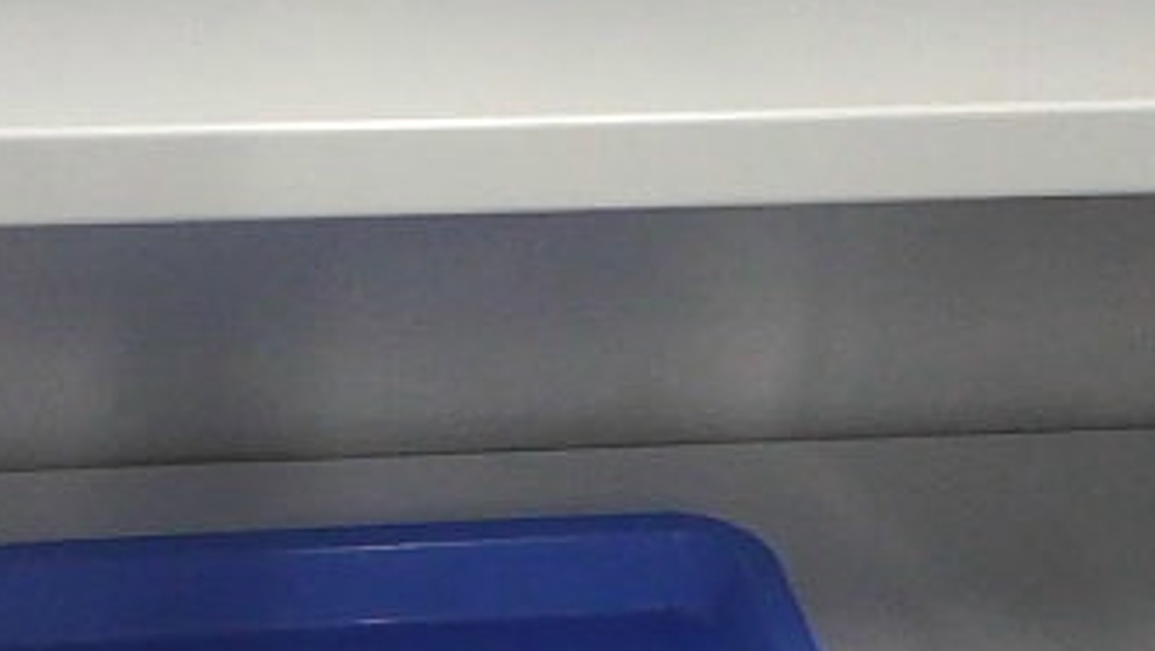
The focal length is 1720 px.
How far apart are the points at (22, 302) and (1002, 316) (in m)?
0.426
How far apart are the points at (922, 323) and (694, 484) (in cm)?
12.8
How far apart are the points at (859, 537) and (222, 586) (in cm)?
25.8
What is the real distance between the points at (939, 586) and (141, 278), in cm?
34.8
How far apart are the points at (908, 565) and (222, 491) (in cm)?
28.3
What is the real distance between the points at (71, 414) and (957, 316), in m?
0.390
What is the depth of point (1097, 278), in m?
0.762
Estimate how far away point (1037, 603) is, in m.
0.663
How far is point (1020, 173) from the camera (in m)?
0.336
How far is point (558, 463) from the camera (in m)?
0.750
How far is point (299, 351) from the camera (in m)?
0.748
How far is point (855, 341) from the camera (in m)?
0.762
